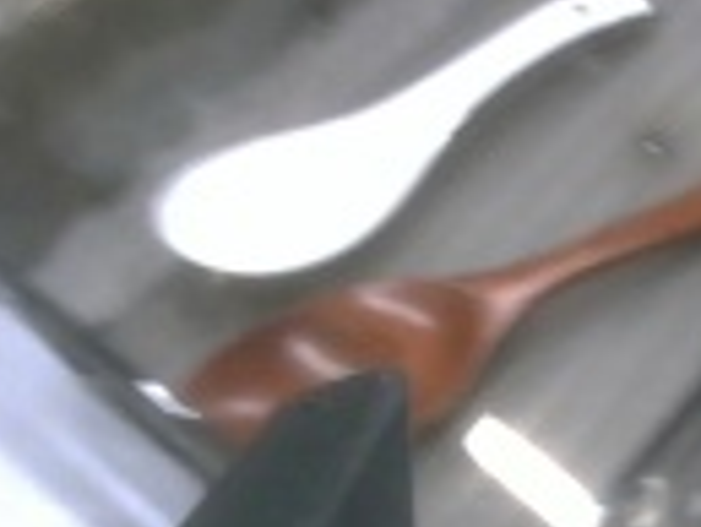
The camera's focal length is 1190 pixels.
What's the camera-distance offset of the spot at pixel (301, 67) beyond the spot at pixel (524, 383)? In meters, please. -> Roughly 0.074 meters farther from the camera.
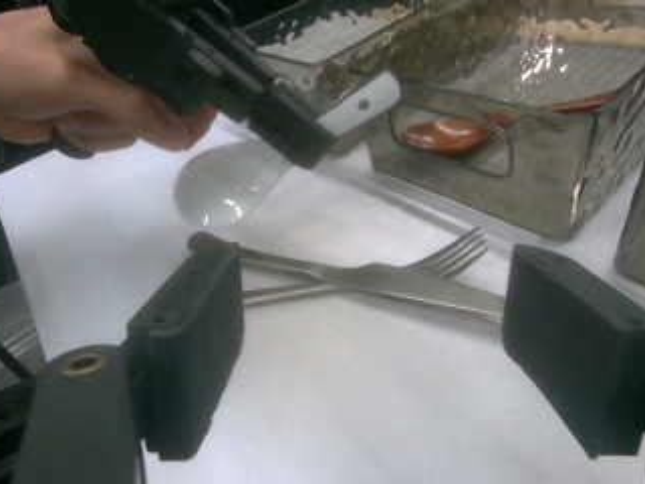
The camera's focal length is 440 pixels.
What's the camera-distance offset of the spot at pixel (19, 313) beyond the spot at pixel (641, 359)? In meters, please. -> Roughly 1.260 meters farther from the camera.
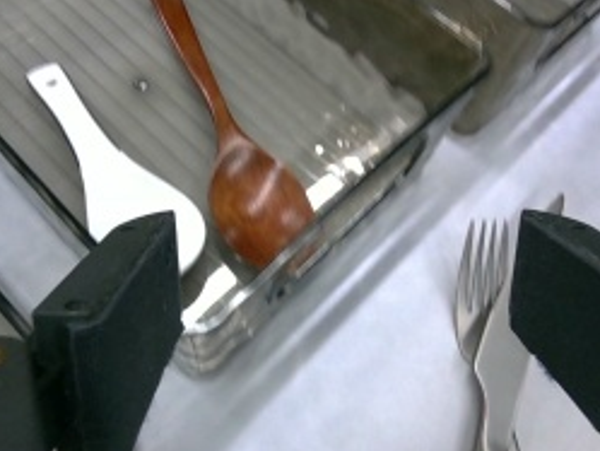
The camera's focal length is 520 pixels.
What's the camera-distance offset of the spot at pixel (1, 56) beyond the spot at pixel (90, 353)? In meters, please. -> Roughly 0.192 meters farther from the camera.
